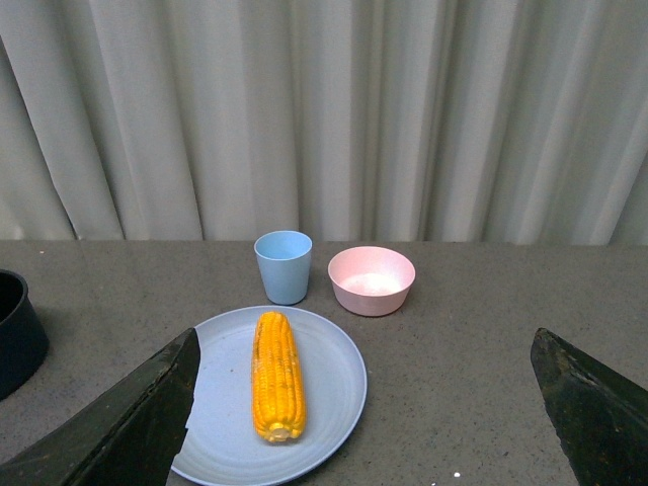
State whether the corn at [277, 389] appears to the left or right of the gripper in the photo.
Left
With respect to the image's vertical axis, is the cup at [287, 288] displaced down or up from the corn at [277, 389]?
Up
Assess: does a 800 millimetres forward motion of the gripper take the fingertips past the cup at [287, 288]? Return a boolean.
True
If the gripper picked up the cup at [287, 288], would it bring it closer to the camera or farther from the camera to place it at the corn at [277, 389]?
Closer
